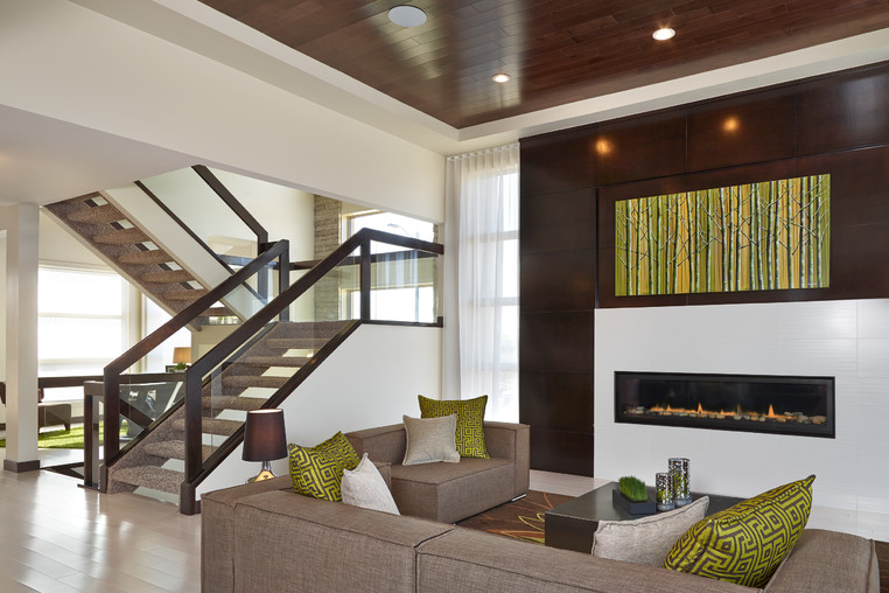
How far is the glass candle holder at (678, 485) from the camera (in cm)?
363.9
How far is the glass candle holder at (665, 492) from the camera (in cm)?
356.3
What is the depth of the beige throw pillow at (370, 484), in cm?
256.1
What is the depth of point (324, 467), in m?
2.604
